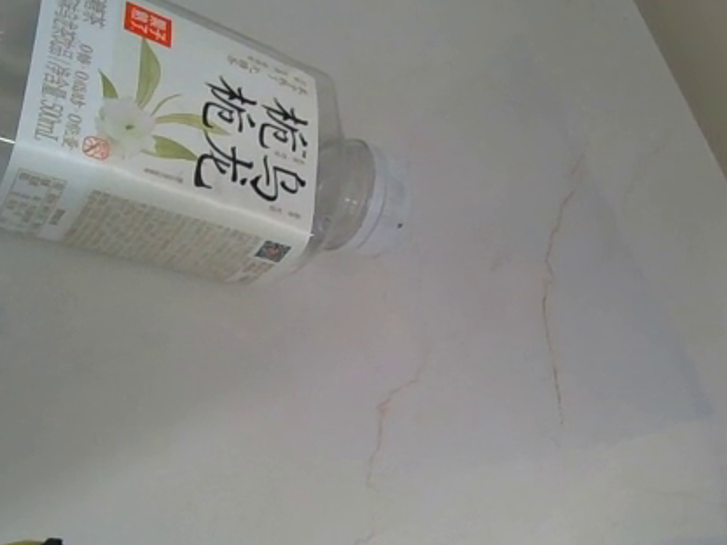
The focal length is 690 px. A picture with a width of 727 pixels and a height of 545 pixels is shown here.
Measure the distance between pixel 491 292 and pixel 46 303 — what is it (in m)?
0.187

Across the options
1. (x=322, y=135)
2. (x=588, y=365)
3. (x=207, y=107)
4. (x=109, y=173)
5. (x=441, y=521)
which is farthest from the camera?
(x=588, y=365)

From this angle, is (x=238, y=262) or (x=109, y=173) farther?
(x=238, y=262)

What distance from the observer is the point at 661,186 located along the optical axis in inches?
17.81

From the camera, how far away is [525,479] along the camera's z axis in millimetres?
280

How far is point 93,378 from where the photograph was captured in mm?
197

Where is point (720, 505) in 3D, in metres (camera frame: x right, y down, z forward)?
(0.196, 0.127, 0.358)

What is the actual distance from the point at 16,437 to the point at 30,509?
0.74 inches

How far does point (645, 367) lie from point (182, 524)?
26.6 centimetres

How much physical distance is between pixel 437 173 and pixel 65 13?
7.09 inches

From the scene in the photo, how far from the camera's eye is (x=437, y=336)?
282mm

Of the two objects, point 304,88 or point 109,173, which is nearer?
point 109,173

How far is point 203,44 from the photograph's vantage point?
0.201 meters

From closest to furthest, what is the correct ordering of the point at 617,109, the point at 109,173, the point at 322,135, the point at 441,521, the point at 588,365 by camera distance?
the point at 109,173 → the point at 322,135 → the point at 441,521 → the point at 588,365 → the point at 617,109

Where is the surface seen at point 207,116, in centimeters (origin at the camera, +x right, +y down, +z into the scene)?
(-4.3, -4.3, 19.3)

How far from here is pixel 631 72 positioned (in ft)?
1.608

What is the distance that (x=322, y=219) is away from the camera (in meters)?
0.212

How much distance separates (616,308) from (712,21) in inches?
12.31

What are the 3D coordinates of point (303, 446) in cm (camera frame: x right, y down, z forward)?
(-2.0, 5.8, 22.7)

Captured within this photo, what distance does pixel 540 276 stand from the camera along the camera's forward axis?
1.108 feet

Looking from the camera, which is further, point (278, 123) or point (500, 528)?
point (500, 528)

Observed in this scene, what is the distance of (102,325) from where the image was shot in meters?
0.204
